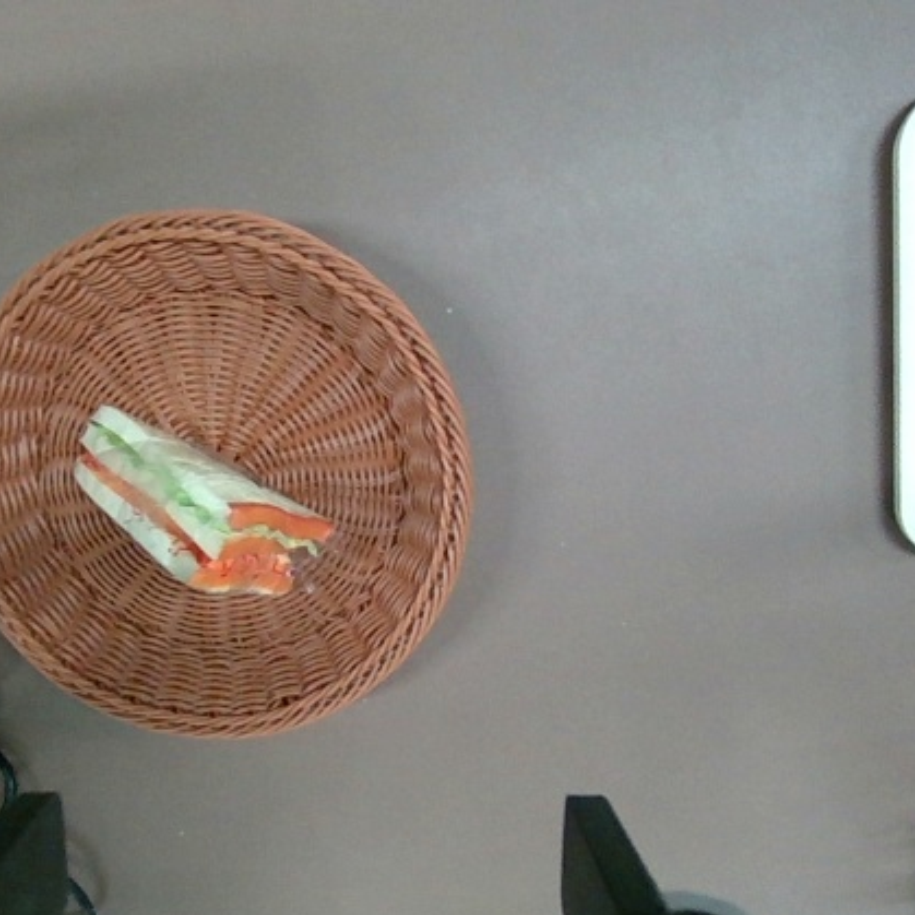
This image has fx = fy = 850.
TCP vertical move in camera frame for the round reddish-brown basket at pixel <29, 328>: up
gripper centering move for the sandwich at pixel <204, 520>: left by 7.2 cm, up by 1.9 cm
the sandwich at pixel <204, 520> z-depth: 40.2 cm
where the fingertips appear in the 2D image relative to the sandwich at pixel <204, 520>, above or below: below
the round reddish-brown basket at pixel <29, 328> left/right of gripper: left
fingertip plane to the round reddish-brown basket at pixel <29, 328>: 31.8 cm
